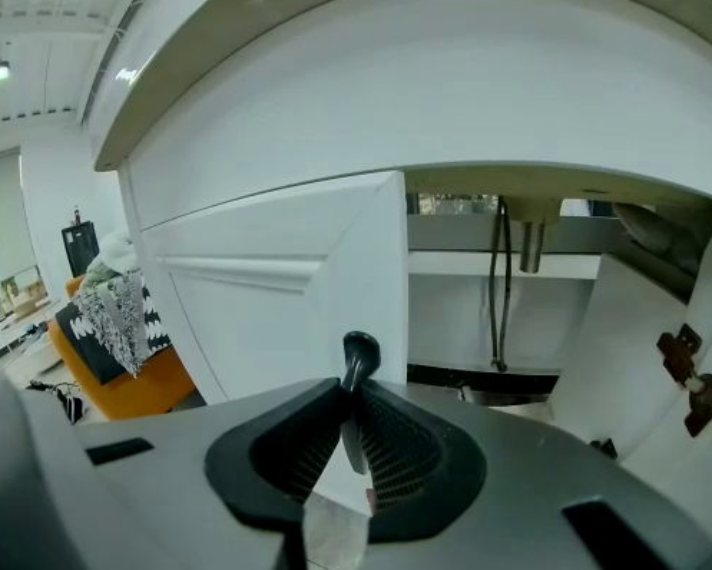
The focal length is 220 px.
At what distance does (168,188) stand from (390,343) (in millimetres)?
210

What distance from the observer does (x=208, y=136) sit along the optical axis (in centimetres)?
10.4

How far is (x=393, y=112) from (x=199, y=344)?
279 millimetres

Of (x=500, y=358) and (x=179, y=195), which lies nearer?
(x=179, y=195)

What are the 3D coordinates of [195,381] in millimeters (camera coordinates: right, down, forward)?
(-258, 160, 285)

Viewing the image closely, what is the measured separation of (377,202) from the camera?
0.303 feet

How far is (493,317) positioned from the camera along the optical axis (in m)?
0.485

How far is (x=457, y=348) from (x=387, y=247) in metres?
0.652

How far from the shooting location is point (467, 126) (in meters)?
0.065

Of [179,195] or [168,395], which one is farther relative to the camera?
[168,395]

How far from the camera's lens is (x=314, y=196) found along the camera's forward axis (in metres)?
0.106

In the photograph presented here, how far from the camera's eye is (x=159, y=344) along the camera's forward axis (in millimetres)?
442

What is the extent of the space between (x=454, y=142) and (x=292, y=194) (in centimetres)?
7.5

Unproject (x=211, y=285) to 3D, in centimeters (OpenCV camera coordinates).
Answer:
(-11.4, 0.2, 15.1)

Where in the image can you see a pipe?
(504,288)

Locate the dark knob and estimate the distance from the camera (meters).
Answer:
(360, 353), 0.108 meters

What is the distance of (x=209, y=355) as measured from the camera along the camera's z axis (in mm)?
212

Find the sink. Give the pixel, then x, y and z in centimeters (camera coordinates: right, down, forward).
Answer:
[532,212], at (24.7, -9.8, 24.5)

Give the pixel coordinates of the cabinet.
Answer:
(565, 285)

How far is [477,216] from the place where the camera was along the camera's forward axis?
1.425 ft

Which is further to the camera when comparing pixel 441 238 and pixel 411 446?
pixel 441 238
